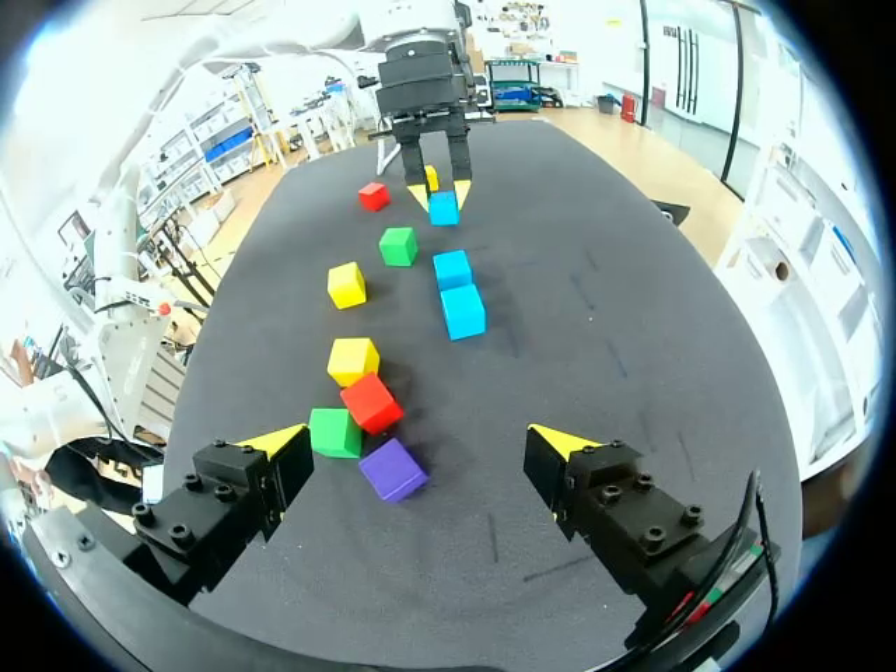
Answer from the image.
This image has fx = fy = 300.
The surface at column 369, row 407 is 30 mm above the table.
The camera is 207 mm above the table.
